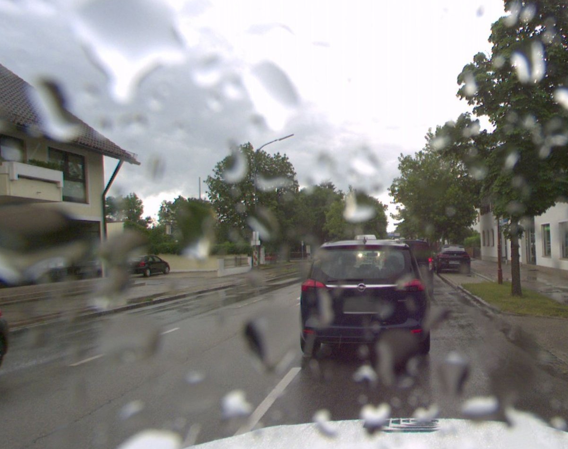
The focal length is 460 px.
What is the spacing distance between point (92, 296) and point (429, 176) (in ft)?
91.0

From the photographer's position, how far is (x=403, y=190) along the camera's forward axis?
36179 mm

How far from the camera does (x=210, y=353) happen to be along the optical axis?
6.98 metres

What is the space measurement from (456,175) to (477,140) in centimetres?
2628

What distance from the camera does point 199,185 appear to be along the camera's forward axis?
3799cm

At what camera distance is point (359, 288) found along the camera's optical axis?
5.76 m

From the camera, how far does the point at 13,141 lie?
67.4 feet

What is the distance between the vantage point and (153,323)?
1118cm

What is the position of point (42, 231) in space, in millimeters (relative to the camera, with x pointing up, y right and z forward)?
(-336, -9091, 21164)

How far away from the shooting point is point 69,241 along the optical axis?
24.8 metres

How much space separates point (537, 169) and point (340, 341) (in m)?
7.67

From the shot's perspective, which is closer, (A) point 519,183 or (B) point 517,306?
(B) point 517,306

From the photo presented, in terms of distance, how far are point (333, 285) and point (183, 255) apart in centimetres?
3199

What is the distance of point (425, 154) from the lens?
38.5 metres

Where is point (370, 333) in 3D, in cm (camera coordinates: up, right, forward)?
(-135, 111, 561)

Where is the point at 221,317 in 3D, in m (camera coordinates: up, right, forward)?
(-2.10, -1.27, 11.03)

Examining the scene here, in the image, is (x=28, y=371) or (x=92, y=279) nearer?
(x=28, y=371)

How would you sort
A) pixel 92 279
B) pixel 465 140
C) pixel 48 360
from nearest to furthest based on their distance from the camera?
pixel 48 360 → pixel 465 140 → pixel 92 279

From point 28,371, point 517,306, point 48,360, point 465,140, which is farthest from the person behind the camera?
point 465,140

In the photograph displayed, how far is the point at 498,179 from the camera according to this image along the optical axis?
10509mm

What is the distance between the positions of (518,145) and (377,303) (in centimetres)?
652

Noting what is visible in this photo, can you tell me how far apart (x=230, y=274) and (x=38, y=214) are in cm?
1260

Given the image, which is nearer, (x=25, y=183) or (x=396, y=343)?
(x=396, y=343)
